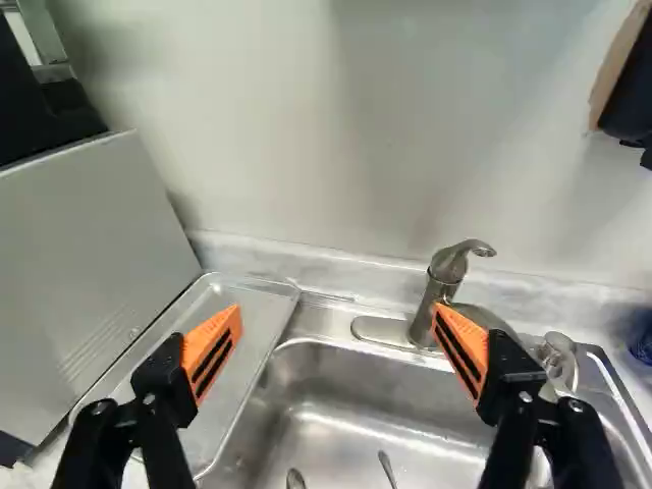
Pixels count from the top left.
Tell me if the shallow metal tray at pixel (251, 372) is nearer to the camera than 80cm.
yes

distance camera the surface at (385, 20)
28.0cm

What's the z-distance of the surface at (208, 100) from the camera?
38.2cm

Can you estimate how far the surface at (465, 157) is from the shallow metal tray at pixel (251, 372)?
46.7cm

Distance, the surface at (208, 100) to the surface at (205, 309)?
38.4cm

